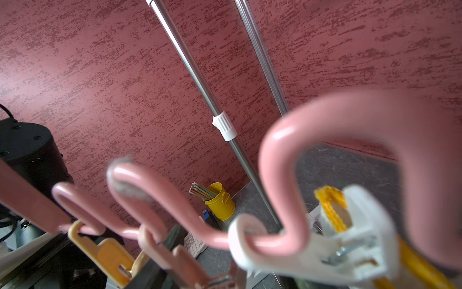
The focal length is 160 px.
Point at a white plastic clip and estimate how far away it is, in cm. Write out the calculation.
Position in the image: (222, 122)
Endpoints: (217, 115), (231, 139)
Size in the image = sqrt((231 - 217)^2 + (139 - 115)^2) = 28 px
Physical size: about 5.0 cm
Distance = focal length * physical size / size in the image = 160 * 5.0 / 28 = 28.6 cm
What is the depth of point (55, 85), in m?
0.508
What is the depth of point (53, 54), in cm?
49.2
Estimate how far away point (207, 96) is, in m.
0.283
